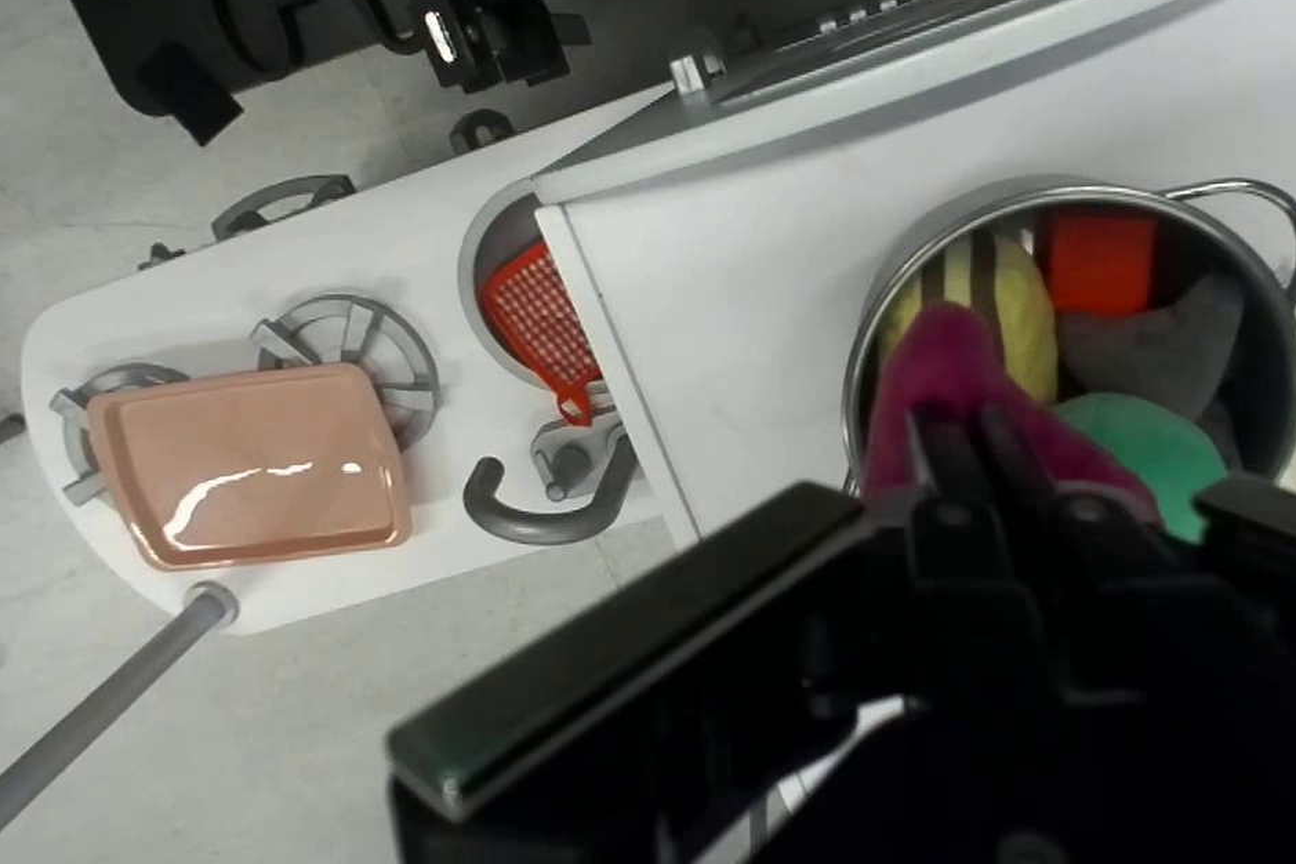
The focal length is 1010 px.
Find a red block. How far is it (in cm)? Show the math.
Position in the image: (1102, 264)
Endpoints: (1042, 260), (1154, 265)
Size in the image = sqrt((1154 - 1042)^2 + (265 - 260)^2) = 112 px
Physical size: about 3.1 cm
Distance = focal length * physical size / size in the image = 1010 * 3.1 / 112 = 28.0 cm
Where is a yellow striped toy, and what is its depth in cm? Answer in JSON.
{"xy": [1001, 298], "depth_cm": 27.0}
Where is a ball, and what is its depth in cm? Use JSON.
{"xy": [1153, 450], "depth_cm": 24.0}
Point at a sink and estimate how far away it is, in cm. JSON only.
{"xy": [476, 264], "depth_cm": 72.0}
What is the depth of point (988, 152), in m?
0.30
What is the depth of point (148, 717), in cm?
143.0
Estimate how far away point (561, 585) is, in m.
1.32
